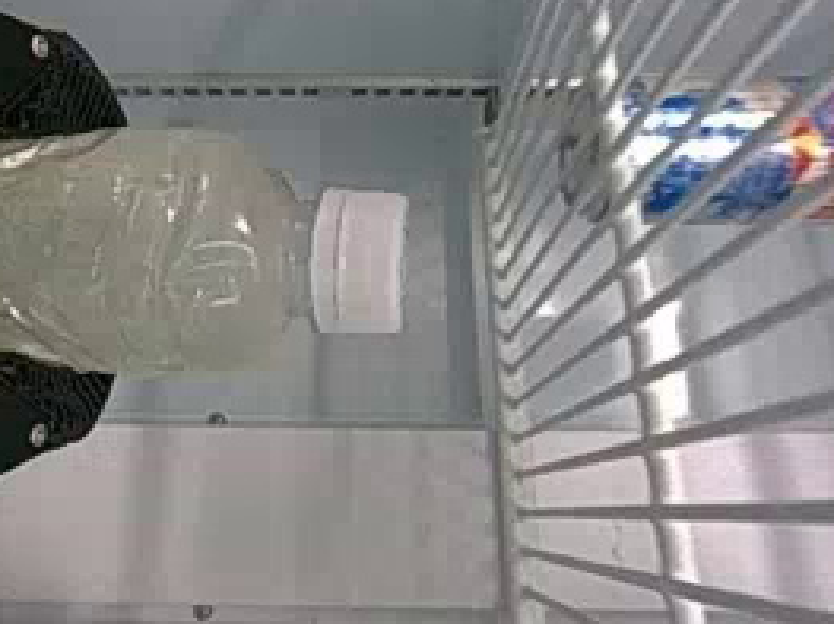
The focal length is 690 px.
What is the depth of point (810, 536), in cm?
32.9
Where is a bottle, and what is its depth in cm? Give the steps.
Location: (112, 251)
Edge pixels: (87, 134), (87, 369)
Span in pixels = 369 - 134 = 235 px
Actual span ≈ 5.0 cm
Depth = focal length × actual span / span in pixels = 690 × 5.0 / 235 = 14.7 cm
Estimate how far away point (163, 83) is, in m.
0.40
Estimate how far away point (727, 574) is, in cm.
32.4
